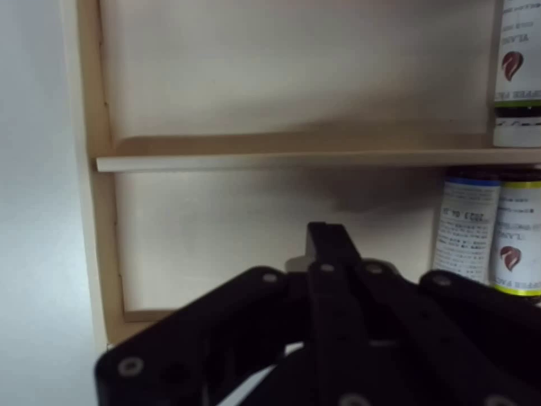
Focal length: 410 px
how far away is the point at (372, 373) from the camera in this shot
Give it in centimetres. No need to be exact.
8 centimetres
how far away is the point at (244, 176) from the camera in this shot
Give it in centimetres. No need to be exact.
21 centimetres
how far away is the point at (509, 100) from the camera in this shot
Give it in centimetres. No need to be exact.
20 centimetres
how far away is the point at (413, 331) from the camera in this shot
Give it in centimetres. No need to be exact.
9 centimetres
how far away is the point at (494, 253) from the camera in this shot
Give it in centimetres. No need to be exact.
21 centimetres
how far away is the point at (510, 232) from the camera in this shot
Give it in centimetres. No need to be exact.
20 centimetres
